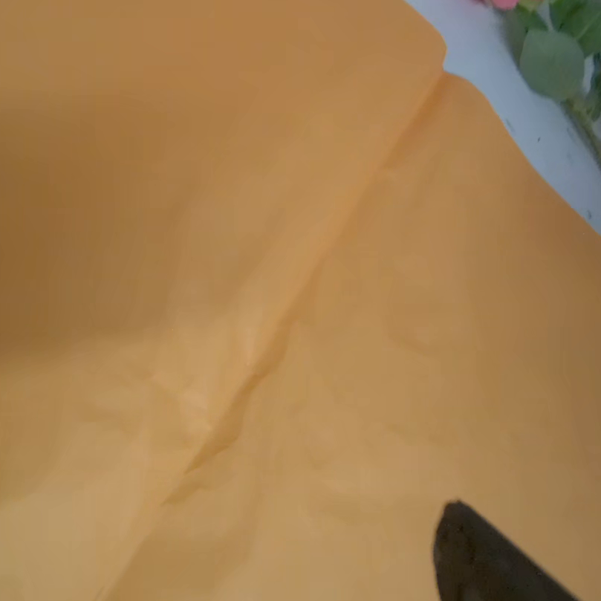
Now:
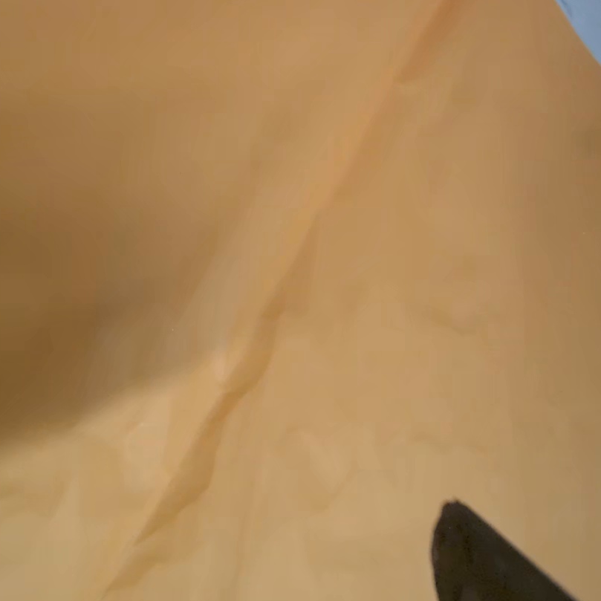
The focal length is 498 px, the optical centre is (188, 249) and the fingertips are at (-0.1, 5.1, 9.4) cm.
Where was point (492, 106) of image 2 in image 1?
[453, 193]
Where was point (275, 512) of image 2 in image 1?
[285, 465]
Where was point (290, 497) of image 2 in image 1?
[296, 455]
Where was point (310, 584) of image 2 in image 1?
[310, 523]
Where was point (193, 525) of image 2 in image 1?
[225, 465]
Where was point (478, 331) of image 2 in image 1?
[440, 356]
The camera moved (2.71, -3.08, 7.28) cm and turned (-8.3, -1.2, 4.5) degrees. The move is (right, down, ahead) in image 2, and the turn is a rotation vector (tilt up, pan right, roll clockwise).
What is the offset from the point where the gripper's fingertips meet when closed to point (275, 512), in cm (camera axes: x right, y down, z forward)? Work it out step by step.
In image 1: (285, 465)
Lens distortion: small
With the camera's turn undone = (285, 465) rotated by (8.3, 1.2, -4.5) degrees = (304, 377)
Disparity in y = 377 − 512 = -135 px
Pixels from centre = 377 − 249 = 128 px
Depth = (focal length × move down − pixels from centre × move ahead) / disparity = (498 × (-3.08) − 128 × 7.28) / (-135) = (-1533.84 − 931.84) / (-135) = -2465.68 / (-135) = 18.3 cm
Right of the camera ≈ 3.2 cm
Down from the camera ≈ 9.0 cm
From the fingertips = (right, down, depth) − fingertips = (3.2, 9.0, 18.3) − (-0.1, 5.1, 9.4) = (3.3, 3.9, 8.9) cm
If I closed now, would that point be between the fingertips? no
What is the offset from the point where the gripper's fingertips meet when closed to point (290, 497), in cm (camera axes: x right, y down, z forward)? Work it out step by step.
In image 1: (296, 455)
Lens distortion: small
With the camera's turn undone = (296, 455) rotated by (8.3, 1.2, -4.5) degrees = (314, 367)
Disparity in y = 367 − 497 = -130 px
Pixels from centre = 367 − 249 = 118 px
Depth = (focal length × move down − pixels from centre × move ahead) / disparity = (498 × (-3.08) − 118 × 7.28) / (-130) = (-1533.84 − 859.04) / (-130) = -2392.88 / (-130) = 18.4 cm
Right of the camera ≈ 3.8 cm
Down from the camera ≈ 8.5 cm
From the fingertips = (right, down, depth) − fingertips = (3.8, 8.5, 18.4) − (-0.1, 5.1, 9.4) = (3.9, 3.4, 9.0) cm
If I closed now, would that point be between the fingertips? no
